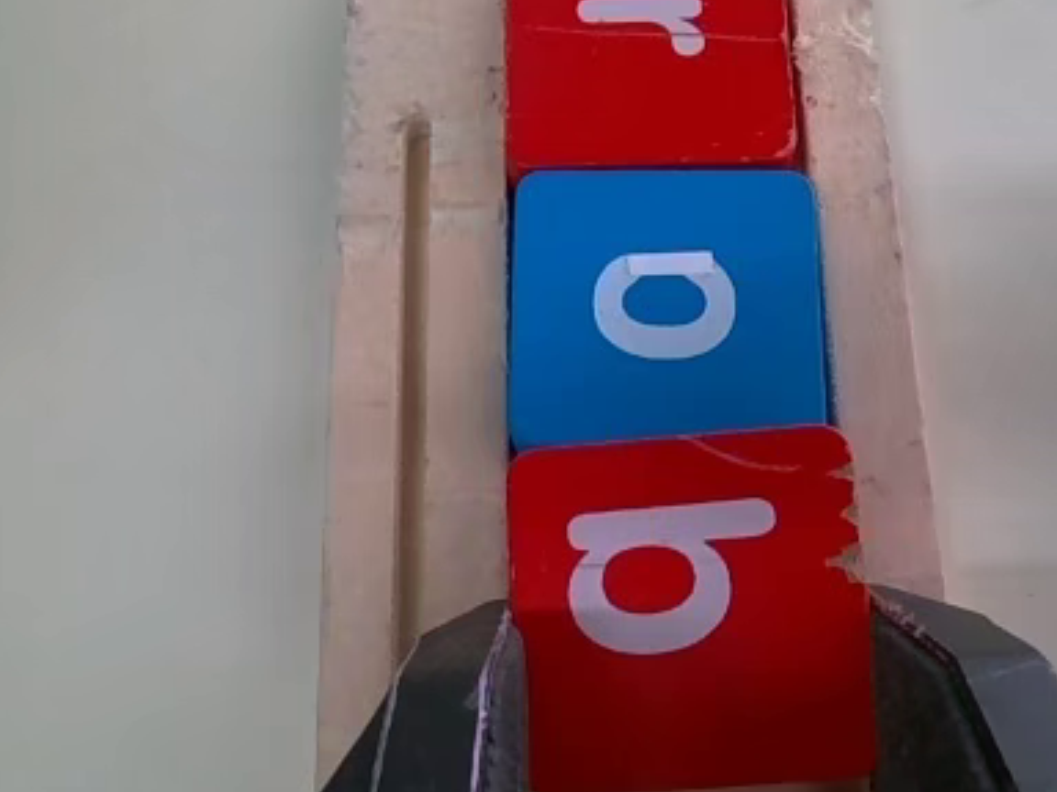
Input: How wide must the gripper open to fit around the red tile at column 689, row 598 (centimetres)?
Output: 3.0 cm
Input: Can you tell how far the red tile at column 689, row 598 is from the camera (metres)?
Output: 0.096 m
